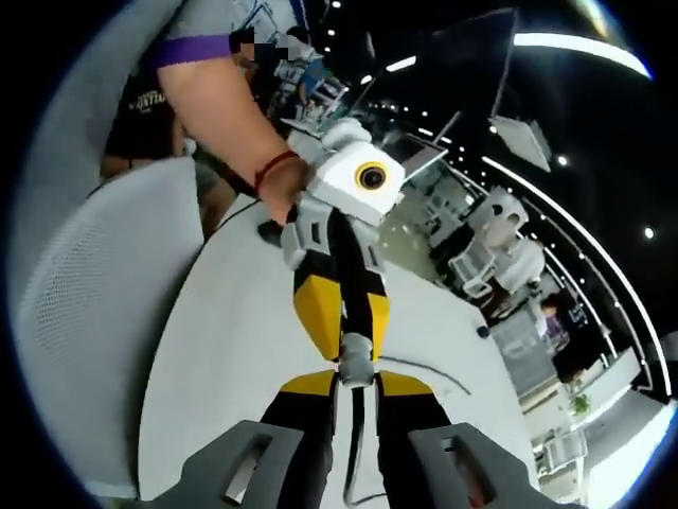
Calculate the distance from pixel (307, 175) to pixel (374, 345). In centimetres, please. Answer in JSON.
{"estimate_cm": 15.5}

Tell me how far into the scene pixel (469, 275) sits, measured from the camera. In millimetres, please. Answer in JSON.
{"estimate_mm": 2406}

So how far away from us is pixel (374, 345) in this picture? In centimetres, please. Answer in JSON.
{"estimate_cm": 13.3}

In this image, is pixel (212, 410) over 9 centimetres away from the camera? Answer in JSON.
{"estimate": true}

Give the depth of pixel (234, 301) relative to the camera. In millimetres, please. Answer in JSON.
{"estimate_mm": 312}

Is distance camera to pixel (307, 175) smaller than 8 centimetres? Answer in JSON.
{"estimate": false}

